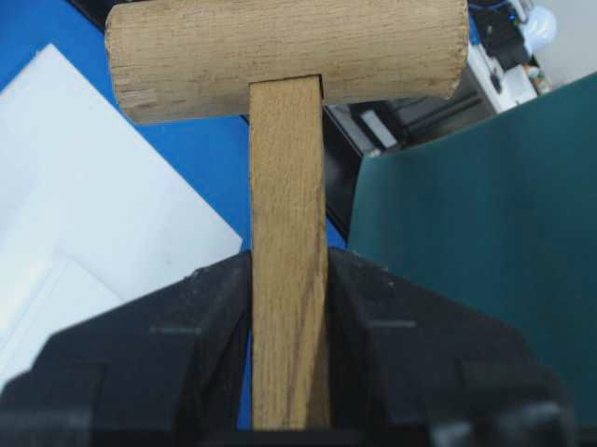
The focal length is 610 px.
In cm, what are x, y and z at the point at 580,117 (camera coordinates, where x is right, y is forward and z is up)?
(23.0, 49.2, 8.9)

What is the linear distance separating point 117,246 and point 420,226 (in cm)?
30.0

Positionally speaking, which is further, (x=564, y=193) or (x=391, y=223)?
(x=391, y=223)

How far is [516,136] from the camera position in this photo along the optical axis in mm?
547

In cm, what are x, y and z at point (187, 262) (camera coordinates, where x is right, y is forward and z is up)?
(-8.1, 43.9, -2.6)

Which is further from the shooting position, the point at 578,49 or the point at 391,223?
the point at 578,49

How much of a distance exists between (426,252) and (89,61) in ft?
1.065

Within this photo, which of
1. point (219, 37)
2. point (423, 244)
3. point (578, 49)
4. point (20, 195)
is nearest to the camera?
point (219, 37)

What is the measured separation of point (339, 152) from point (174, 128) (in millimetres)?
295

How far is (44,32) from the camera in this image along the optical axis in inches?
16.43

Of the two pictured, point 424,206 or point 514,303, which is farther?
point 424,206

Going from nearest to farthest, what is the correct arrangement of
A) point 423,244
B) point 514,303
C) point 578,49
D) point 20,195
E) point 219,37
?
1. point 219,37
2. point 20,195
3. point 514,303
4. point 423,244
5. point 578,49

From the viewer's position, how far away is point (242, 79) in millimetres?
157

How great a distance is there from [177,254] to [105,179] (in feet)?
0.239

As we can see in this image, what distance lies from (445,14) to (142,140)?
1.113 feet

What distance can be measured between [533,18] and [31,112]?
156.6 cm

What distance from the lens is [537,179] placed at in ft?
1.611

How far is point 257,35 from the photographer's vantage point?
154 millimetres

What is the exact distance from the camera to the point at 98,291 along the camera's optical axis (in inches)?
14.04

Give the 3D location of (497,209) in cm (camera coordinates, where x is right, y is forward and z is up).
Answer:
(16.7, 50.8, 1.4)

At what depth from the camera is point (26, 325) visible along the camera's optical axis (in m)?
0.318

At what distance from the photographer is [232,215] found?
51.5 cm

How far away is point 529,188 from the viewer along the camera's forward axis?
49.3 cm
